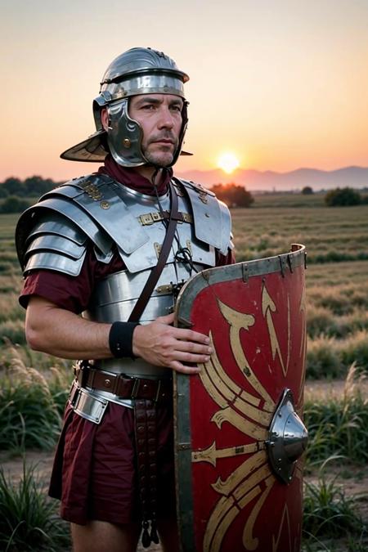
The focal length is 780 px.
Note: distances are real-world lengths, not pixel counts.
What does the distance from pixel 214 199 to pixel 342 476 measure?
9.25ft

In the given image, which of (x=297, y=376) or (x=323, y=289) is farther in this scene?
(x=323, y=289)

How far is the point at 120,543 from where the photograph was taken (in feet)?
9.07

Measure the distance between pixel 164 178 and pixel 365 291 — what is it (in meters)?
13.0

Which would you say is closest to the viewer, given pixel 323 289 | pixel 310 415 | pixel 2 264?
pixel 310 415

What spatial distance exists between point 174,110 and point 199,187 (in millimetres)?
389

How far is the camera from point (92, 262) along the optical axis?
9.00ft

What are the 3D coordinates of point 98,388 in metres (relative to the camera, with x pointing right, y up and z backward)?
(-0.31, -0.41, -2.80)

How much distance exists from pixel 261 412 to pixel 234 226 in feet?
113

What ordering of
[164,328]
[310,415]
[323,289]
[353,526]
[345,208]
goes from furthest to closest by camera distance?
[345,208], [323,289], [310,415], [353,526], [164,328]

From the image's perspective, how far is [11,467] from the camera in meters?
5.62

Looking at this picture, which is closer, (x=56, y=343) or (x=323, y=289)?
(x=56, y=343)

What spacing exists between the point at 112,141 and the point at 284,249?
21582 millimetres

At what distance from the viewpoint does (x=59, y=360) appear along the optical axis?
826cm

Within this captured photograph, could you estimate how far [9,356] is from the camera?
949 cm

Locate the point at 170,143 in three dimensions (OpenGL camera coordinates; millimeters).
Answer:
(-50, 495, -2912)

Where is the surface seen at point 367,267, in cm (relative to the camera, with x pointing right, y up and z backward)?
(462, 23, -1959)

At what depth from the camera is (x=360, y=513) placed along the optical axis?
14.8 ft

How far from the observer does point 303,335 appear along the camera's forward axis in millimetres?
3018

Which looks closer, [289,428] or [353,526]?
[289,428]

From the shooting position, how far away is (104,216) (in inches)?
109

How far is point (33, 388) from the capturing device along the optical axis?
6.29m

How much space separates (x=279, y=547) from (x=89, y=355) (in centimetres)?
100
